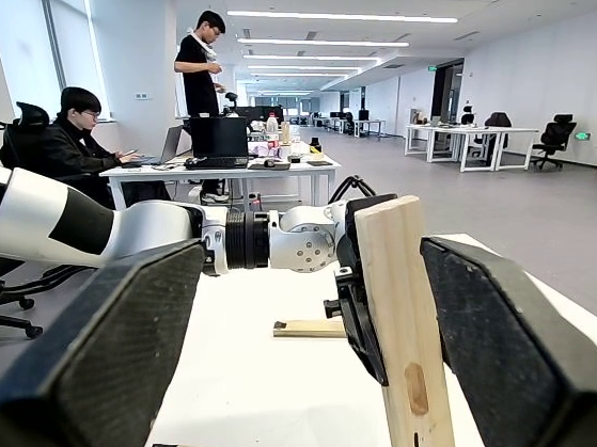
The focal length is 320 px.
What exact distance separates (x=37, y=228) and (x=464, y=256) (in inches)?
11.62

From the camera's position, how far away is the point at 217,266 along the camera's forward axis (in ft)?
0.996

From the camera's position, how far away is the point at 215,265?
0.994 feet

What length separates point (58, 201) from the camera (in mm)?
261

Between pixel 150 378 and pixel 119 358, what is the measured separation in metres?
0.013

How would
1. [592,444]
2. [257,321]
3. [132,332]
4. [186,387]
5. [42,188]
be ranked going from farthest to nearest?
[257,321]
[186,387]
[42,188]
[132,332]
[592,444]

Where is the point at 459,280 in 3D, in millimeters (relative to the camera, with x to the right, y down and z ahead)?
(38, 13, 75)

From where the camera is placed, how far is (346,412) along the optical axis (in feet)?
1.165

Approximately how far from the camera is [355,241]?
0.236 m

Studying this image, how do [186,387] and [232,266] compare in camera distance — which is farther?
[186,387]

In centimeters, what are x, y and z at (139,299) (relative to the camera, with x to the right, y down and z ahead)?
(-3.3, 1.6, 6.8)

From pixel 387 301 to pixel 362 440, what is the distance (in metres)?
0.221

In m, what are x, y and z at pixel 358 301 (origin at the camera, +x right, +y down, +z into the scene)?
(0.043, 0.055, 0.227)

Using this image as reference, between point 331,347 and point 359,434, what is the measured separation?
13.6 cm

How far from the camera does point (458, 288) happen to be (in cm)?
7.6

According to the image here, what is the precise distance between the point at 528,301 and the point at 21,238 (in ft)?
1.031

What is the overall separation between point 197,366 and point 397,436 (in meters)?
0.302

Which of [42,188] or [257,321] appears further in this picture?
[257,321]

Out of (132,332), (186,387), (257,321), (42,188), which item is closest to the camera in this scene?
(132,332)

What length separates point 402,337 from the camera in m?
0.192

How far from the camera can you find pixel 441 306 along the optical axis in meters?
0.087

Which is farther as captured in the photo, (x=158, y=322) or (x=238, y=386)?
(x=238, y=386)

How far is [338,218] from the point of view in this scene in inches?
11.83
